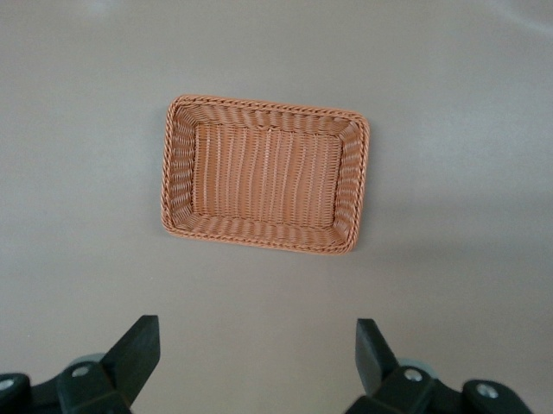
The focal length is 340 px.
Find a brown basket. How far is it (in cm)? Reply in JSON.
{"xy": [265, 174], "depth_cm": 62.4}
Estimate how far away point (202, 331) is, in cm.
66.7
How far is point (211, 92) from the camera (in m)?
0.616
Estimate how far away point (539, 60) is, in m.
0.587
